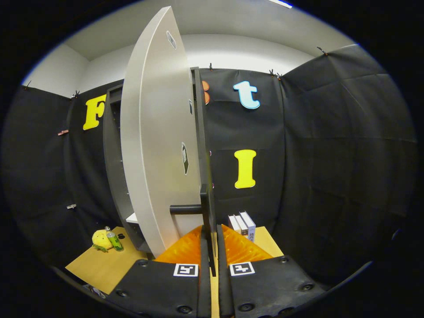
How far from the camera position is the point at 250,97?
0.94 metres

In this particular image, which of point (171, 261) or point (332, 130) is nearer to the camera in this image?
point (171, 261)

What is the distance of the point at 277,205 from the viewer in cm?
103.9

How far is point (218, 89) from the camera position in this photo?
2.974ft

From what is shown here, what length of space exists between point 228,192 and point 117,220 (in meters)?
0.87

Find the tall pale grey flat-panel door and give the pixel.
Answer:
(157, 146)

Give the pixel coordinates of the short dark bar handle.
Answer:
(186, 208)

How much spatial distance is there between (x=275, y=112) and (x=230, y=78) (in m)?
0.44

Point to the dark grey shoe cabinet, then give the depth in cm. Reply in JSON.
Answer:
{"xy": [115, 168], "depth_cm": 46.4}

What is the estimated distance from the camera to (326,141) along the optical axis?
2.101 ft

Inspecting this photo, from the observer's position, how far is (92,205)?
0.76m

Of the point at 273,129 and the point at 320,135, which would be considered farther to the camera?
the point at 273,129

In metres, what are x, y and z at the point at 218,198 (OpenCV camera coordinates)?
(0.042, 0.313, 0.967)

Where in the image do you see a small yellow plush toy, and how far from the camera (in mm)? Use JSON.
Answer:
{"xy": [101, 239], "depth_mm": 500}

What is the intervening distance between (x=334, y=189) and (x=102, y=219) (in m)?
1.58

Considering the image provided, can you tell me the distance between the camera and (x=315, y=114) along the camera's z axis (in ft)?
2.27

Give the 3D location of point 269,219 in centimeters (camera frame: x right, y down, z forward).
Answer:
(48.7, 58.0, 104.8)

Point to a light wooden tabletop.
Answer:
[102,265]

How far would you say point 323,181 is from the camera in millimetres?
677

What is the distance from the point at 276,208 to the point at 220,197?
49.6cm

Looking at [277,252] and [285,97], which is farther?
[285,97]

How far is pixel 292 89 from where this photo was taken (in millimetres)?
842
